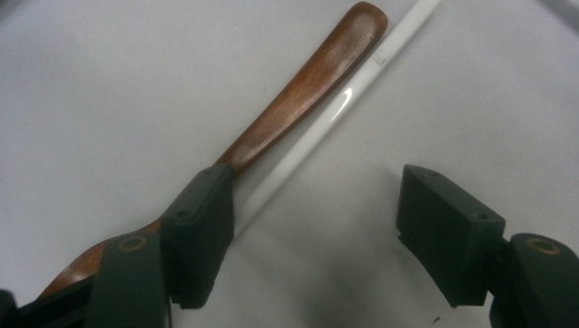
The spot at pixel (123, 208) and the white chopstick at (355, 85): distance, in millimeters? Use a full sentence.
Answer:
The vector from the spot at pixel (123, 208) to the white chopstick at (355, 85) has a length of 103 mm.
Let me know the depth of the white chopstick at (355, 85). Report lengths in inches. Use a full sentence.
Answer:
The white chopstick at (355, 85) appears at a camera distance of 4.5 in.
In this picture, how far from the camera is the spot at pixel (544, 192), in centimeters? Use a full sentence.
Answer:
The camera is separated from the spot at pixel (544, 192) by 10.6 cm.
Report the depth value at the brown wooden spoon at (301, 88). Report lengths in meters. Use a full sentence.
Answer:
Looking through the camera, the brown wooden spoon at (301, 88) is about 0.110 m away.
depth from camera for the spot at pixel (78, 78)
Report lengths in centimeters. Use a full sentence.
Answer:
Measured from the camera, the spot at pixel (78, 78) is 12.2 cm away.
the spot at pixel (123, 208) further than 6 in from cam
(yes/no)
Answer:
No
